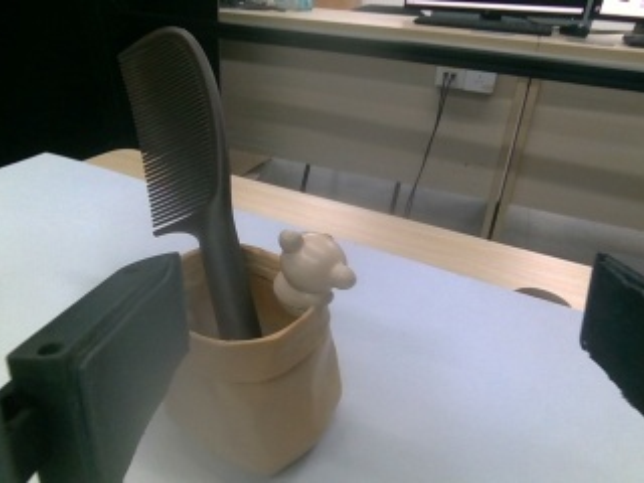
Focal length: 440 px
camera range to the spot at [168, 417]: 22 centimetres.
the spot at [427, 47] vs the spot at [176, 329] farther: The spot at [427, 47].
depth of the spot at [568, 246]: 157 centimetres.
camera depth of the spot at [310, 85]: 151 centimetres.
